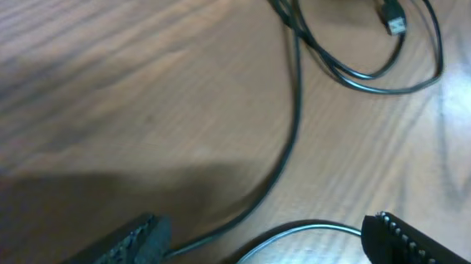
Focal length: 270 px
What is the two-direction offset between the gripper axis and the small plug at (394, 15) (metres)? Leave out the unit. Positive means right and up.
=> (+0.118, +0.061)
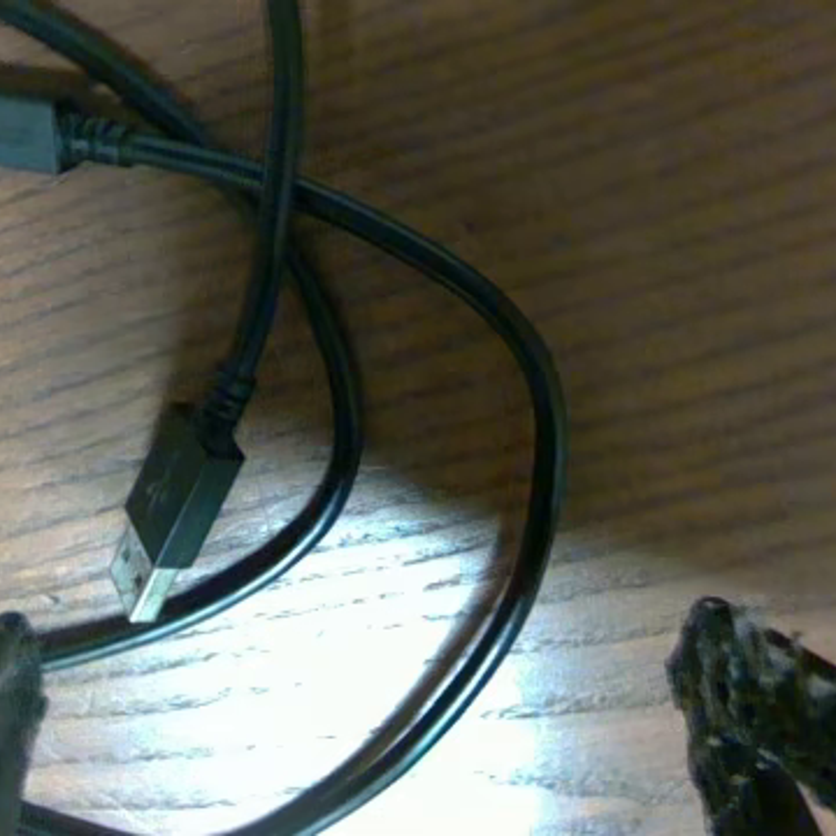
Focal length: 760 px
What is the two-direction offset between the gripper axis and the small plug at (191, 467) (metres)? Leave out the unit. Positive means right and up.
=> (-0.021, +0.019)
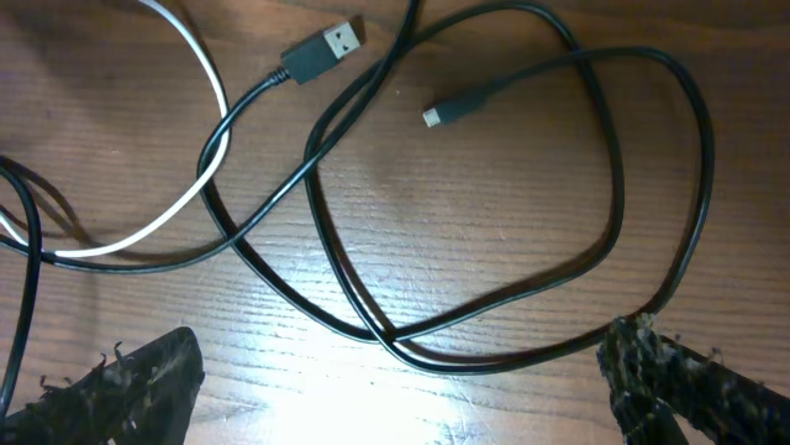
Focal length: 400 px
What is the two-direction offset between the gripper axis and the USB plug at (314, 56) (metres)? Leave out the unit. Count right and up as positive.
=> (-0.035, +0.064)
